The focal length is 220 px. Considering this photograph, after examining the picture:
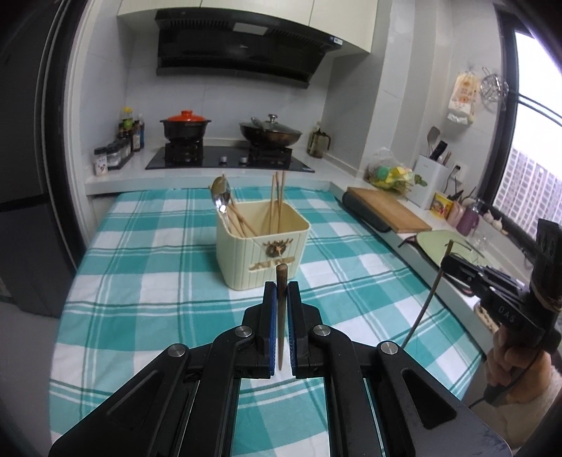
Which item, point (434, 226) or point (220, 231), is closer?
point (220, 231)

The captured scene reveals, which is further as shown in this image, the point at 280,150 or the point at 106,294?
the point at 280,150

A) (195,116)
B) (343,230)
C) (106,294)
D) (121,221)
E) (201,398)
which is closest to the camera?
(201,398)

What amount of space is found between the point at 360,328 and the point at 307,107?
1.322 m

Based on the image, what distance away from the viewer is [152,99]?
89.3 centimetres

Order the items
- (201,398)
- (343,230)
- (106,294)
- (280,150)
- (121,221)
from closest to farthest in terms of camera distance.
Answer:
(201,398), (106,294), (121,221), (343,230), (280,150)

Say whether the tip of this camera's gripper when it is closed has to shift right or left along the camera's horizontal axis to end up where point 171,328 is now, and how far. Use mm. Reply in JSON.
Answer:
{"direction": "left", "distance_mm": 176}

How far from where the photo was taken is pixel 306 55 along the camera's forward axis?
875mm

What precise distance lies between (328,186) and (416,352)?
2.464 feet

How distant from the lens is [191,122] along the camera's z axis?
31.12 inches

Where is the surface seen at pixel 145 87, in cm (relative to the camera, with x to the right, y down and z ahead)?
(-74.4, -81.0, 83.6)

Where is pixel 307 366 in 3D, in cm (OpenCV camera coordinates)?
(0.9, 4.4, 6.2)

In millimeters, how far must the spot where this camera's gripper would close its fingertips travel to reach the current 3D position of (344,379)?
83

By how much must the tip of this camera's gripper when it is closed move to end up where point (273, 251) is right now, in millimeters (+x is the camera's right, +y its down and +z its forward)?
(-11, -2, 249)

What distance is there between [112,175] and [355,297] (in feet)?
2.967

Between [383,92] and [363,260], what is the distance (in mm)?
870

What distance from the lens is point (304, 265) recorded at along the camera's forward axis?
1.635 ft

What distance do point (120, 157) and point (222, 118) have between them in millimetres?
646

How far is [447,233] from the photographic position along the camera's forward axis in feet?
2.141

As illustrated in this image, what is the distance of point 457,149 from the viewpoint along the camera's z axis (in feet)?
2.491

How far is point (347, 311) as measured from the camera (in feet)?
1.312

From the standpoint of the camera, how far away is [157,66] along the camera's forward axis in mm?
734

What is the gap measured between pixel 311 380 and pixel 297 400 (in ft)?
0.128

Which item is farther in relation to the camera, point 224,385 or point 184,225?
point 184,225

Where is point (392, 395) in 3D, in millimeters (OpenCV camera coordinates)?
(31, 45, 41)

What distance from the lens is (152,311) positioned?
1.032ft

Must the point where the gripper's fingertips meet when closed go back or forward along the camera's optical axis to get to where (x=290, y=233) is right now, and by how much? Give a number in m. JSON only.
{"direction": "forward", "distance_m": 0.246}
